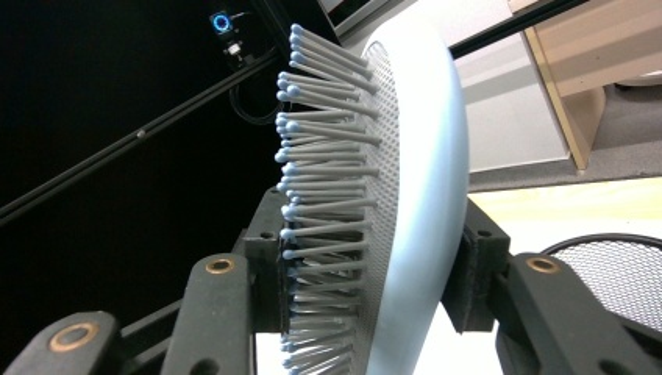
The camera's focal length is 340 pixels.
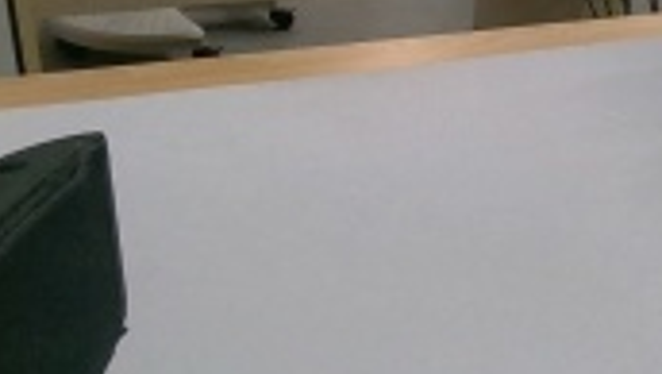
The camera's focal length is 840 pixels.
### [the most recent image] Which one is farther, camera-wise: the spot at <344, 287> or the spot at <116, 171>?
The spot at <116, 171>

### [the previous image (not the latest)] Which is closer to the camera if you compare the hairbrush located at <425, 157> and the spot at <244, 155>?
The hairbrush located at <425, 157>

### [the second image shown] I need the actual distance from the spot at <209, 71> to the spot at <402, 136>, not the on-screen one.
170 mm

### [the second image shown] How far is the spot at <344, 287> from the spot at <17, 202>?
231 mm

